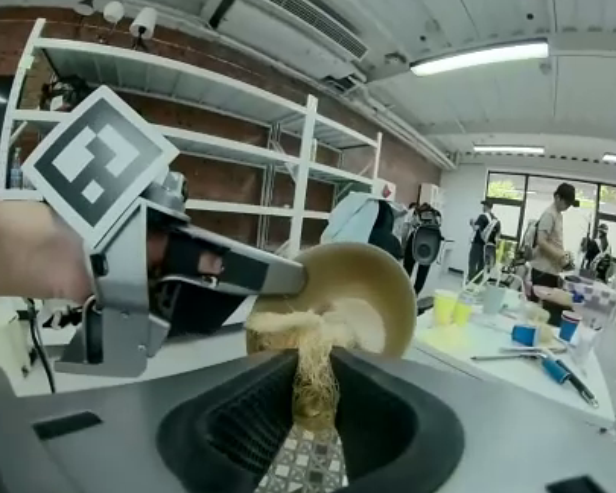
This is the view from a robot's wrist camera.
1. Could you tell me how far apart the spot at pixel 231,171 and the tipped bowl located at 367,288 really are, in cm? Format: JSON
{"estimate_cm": 220.5}
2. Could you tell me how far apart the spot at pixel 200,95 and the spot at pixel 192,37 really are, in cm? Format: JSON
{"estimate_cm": 74.5}
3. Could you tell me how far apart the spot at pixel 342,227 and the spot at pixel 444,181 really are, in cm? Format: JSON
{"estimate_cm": 504.5}
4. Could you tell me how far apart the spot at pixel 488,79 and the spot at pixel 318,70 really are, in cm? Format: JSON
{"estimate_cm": 205.3}
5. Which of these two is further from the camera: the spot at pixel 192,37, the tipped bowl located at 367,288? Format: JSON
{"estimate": "spot at pixel 192,37"}
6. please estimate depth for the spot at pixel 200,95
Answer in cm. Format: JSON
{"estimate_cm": 152.9}
